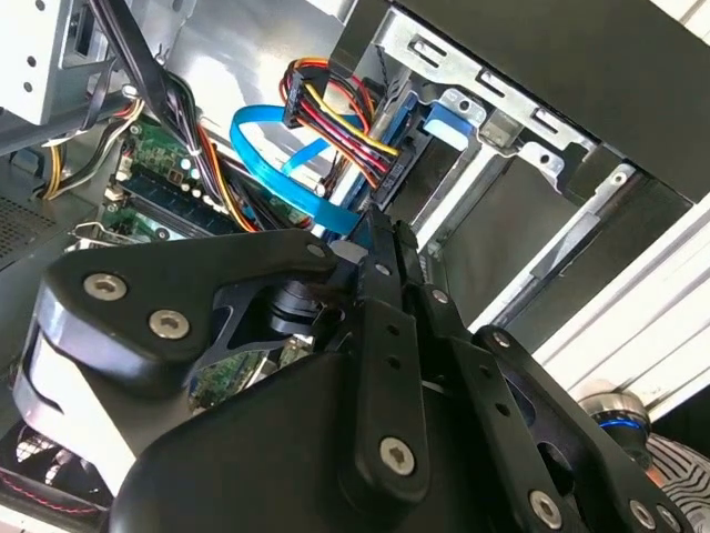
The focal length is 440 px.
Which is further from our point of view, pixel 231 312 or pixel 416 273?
pixel 416 273

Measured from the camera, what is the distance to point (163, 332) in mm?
71

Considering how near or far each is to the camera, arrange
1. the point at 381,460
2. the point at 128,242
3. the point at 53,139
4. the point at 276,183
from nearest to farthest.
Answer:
the point at 381,460 → the point at 276,183 → the point at 53,139 → the point at 128,242

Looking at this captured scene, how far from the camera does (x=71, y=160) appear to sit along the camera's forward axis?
0.342 meters

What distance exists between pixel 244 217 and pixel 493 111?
0.620 ft

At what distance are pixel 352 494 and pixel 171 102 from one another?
240 mm

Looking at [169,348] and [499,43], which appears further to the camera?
[499,43]

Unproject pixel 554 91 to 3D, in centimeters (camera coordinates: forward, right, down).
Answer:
(13.4, 6.2, -5.3)

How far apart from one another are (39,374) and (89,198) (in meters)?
0.340

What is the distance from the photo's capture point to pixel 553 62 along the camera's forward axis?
0.428 ft

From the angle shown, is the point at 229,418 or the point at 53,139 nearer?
the point at 229,418

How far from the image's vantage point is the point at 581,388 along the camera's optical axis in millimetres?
416

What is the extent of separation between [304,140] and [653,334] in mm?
337

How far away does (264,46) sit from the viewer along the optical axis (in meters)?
0.298

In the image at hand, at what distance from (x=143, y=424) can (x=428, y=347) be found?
7.0 centimetres

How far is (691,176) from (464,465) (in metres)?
0.128

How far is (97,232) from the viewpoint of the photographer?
35.0 centimetres

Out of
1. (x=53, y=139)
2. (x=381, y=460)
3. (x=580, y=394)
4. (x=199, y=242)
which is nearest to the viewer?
(x=381, y=460)

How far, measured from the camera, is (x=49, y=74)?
6.31 inches

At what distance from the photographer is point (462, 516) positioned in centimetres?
6.9

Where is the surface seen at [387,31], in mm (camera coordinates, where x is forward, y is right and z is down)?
(136, 11, -72)

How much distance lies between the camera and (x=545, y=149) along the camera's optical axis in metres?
0.158

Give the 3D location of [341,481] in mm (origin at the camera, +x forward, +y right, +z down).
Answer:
(65, -2, 32)
